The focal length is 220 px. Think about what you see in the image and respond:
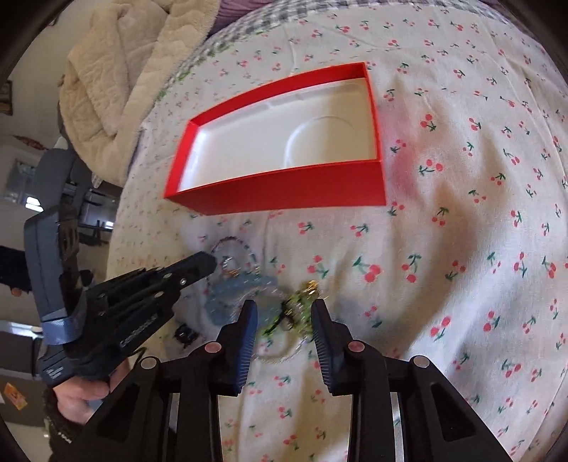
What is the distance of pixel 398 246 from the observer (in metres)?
0.127

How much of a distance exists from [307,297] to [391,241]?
0.068 meters

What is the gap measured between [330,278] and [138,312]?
0.127 m

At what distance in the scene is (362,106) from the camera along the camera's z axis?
0.392 ft

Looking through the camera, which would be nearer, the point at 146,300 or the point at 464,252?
the point at 464,252

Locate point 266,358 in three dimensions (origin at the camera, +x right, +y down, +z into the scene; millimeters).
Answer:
(-15, 86, 159)

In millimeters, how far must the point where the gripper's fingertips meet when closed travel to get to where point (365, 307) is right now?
50

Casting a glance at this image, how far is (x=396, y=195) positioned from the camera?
0.136m

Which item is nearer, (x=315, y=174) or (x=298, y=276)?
(x=315, y=174)

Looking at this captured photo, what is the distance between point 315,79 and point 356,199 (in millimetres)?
99

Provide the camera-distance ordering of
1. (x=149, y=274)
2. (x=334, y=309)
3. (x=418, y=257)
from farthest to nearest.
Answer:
(x=149, y=274)
(x=334, y=309)
(x=418, y=257)

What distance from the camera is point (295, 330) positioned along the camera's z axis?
0.153m

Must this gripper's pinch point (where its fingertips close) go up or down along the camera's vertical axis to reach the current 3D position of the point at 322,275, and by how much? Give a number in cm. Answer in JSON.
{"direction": "up", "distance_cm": 1.9}

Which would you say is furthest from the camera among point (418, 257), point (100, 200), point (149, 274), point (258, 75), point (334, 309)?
point (100, 200)

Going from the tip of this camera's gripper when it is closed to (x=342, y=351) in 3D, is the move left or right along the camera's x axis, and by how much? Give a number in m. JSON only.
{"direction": "right", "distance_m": 0.020}

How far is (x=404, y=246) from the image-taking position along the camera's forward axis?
0.125 meters

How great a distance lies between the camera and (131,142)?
1.386 ft

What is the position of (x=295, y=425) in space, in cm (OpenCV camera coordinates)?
(0.8, 13.8, 13.2)

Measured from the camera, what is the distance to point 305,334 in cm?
14.9

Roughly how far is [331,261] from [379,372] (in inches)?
3.67

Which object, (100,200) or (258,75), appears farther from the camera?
(100,200)

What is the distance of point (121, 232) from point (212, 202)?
0.346 meters

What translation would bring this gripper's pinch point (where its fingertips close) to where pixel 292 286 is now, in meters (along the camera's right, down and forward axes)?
(0.004, -0.010, 0.030)

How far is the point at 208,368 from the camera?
65 millimetres

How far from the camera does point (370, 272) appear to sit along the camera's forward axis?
0.133 metres

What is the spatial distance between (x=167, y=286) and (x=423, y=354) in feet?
0.576

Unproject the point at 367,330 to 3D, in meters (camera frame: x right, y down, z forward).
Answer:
(0.052, 0.051, 0.126)
